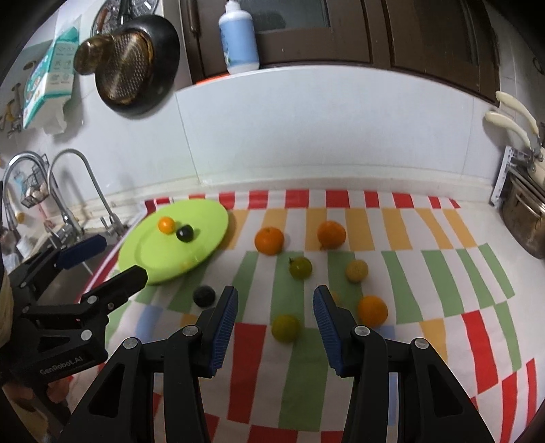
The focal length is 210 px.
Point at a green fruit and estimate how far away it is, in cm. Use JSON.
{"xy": [299, 265], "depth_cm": 24.6}
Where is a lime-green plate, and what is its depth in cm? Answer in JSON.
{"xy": [165, 257], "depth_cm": 30.8}
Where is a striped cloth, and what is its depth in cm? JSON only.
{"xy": [445, 288], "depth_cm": 20.2}
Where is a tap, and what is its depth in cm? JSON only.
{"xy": [116, 226], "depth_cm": 39.4}
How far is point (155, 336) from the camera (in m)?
0.20
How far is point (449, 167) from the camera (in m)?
0.32
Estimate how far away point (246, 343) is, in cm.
19.7
